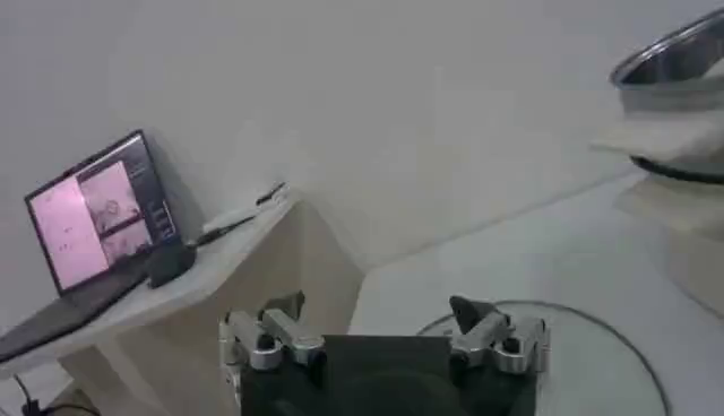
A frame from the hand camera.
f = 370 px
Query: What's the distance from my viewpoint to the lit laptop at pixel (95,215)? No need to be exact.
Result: About 30 in.
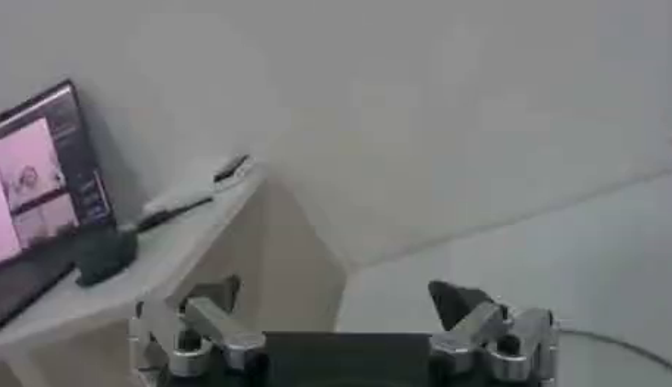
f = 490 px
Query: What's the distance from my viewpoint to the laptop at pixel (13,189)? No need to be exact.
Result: About 30 in.
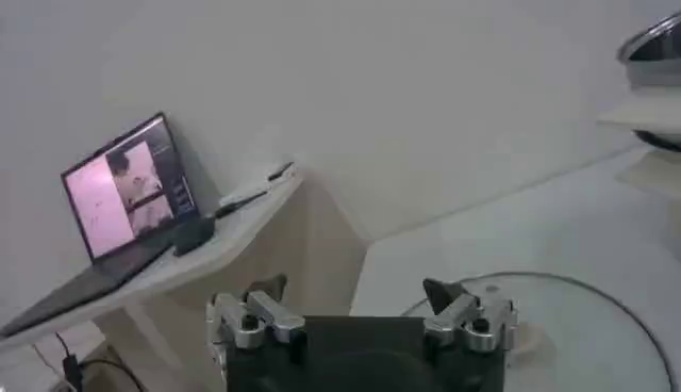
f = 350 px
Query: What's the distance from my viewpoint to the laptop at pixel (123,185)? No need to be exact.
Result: About 31 in.
